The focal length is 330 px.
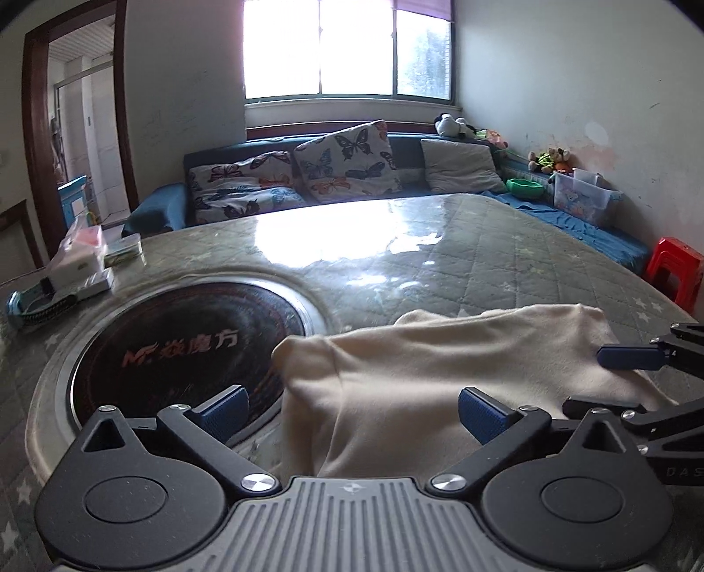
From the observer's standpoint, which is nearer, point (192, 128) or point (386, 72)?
point (192, 128)

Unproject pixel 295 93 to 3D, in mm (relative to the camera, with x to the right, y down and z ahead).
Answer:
(-491, -1826, 2286)

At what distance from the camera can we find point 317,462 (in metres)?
0.152

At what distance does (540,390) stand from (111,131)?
4.676 meters

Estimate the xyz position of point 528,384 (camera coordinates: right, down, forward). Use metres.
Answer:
(0.114, 0.048, 0.188)

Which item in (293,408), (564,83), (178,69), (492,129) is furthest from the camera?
(492,129)

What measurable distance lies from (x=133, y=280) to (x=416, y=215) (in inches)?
17.45

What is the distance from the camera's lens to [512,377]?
19.3cm

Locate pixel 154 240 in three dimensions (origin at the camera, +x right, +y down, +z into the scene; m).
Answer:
(-0.339, -0.119, 0.473)

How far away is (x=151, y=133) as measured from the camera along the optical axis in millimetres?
1511

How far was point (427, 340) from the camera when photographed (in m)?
0.218

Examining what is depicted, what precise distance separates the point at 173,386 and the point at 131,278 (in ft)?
0.771

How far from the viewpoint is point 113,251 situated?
406 mm

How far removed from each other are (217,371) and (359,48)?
3.088m

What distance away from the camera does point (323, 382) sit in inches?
7.20

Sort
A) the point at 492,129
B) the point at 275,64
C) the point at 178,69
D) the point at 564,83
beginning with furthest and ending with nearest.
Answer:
the point at 492,129 > the point at 275,64 > the point at 564,83 > the point at 178,69

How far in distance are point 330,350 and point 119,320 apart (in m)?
0.252

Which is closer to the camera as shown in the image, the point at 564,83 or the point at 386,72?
the point at 564,83

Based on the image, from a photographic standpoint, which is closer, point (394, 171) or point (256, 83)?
point (394, 171)

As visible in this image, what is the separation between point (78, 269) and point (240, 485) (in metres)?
0.451

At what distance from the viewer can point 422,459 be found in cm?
14.5

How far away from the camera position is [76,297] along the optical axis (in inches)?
12.00

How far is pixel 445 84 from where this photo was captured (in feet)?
8.546
